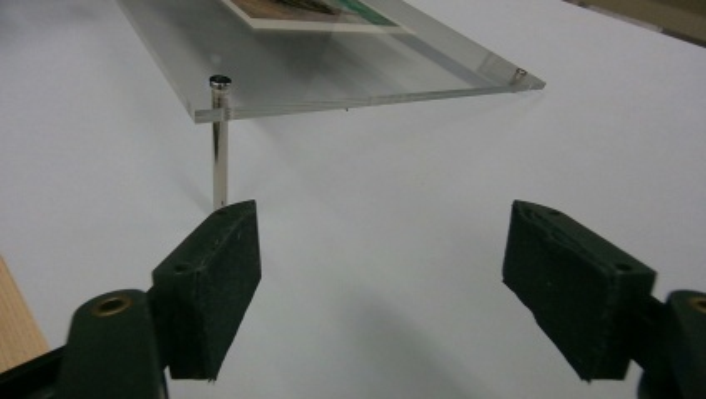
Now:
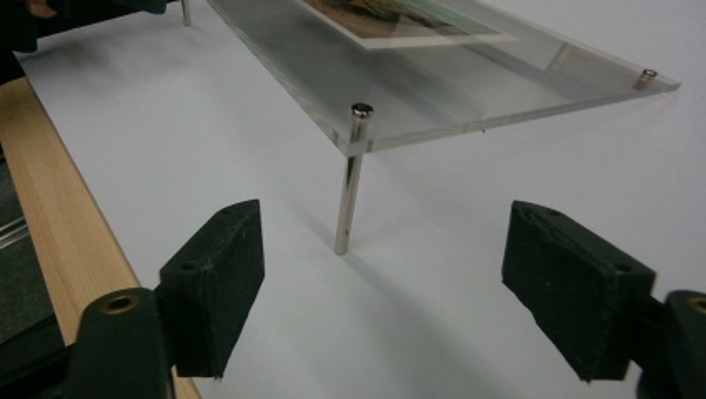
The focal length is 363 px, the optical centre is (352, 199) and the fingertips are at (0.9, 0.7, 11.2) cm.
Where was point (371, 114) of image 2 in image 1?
[229, 86]
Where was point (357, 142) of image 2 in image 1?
[213, 111]
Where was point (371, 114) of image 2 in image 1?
[229, 86]
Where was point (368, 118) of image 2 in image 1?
[226, 90]
